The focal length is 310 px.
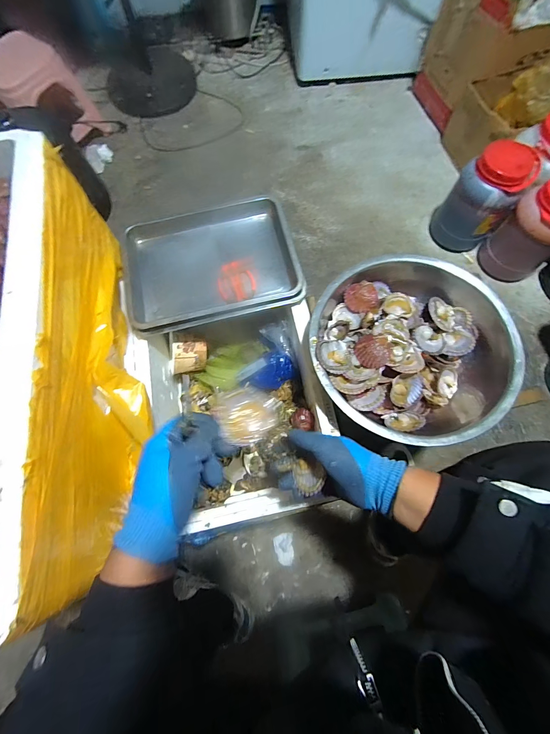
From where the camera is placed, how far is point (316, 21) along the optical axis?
3.790ft

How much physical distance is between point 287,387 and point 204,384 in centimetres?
24.0

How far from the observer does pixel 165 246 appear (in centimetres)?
76.1

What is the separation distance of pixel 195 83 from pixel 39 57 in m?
0.590

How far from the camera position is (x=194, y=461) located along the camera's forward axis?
1.085 ft

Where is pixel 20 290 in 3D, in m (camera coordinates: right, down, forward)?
(-0.320, -0.096, 0.392)

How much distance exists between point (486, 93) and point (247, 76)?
0.969 m

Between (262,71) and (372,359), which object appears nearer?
(372,359)

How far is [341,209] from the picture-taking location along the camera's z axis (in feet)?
3.714

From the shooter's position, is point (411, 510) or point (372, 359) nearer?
point (411, 510)

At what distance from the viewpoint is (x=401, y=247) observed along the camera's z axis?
1.071m

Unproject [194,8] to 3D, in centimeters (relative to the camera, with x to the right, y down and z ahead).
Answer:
(-37.2, -164.7, 143.7)

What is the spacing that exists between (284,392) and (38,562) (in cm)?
53.3

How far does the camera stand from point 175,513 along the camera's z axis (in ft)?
1.024

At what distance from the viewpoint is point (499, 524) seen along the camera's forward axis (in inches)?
11.57

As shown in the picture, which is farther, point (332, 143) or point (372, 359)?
point (332, 143)

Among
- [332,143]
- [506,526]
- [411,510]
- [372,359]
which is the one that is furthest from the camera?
[332,143]

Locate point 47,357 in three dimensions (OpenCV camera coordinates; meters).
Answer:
(-0.287, -0.012, 0.394)

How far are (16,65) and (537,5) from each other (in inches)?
67.96

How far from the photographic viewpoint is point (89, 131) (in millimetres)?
1222

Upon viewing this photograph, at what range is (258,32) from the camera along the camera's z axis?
1426 millimetres

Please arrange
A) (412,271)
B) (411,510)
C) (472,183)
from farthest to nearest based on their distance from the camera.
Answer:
1. (472,183)
2. (412,271)
3. (411,510)

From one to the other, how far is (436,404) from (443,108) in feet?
4.135
